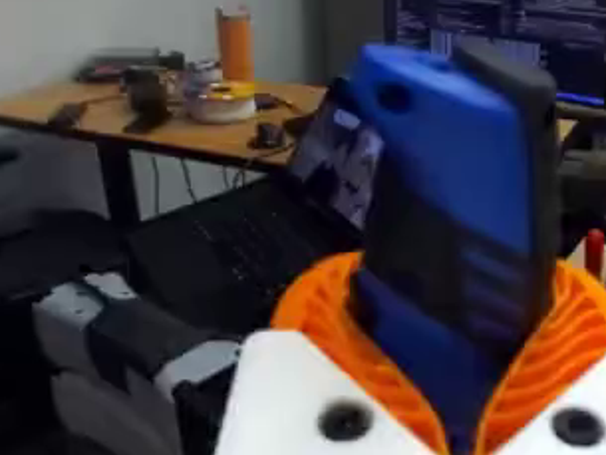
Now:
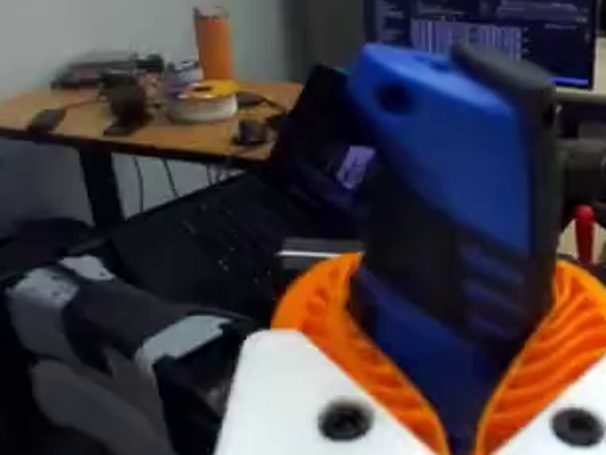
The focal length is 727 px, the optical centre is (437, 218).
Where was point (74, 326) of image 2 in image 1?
[96, 343]
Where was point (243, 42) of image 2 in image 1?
[263, 41]
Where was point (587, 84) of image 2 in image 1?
[603, 103]
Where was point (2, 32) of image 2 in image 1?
[28, 24]
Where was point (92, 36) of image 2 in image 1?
[115, 31]
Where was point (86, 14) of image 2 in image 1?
[110, 9]
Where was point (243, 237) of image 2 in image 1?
[258, 246]
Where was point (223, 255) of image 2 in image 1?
[238, 263]
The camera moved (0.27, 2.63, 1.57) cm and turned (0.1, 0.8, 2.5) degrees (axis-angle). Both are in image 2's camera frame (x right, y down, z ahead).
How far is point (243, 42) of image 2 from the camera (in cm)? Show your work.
Same point in image 1: (263, 41)
Lens distortion: small
Without the rotation = (263, 41) rotated by (-0.1, -0.8, -2.5) degrees = (245, 50)
Shift in y = 50 - 42 = 8 px, too small to triangulate
Depth ≈ 331.9 cm
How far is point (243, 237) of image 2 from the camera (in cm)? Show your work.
Same point in image 1: (258, 246)
Lens distortion: small
Without the rotation = (258, 246) rotated by (-0.1, -0.8, -2.5) degrees = (249, 255)
Shift in y = 255 - 237 = 18 px
Pixels from centre = 255 - 218 = 37 px
Depth = (focal length * move down - pixels from centre * move ahead) / shift = (727 * 2.63 - 37 * 1.57) / 18 = (1912.01 - 58.09) / 18 = 1853.92 / 18 = 103.0 cm
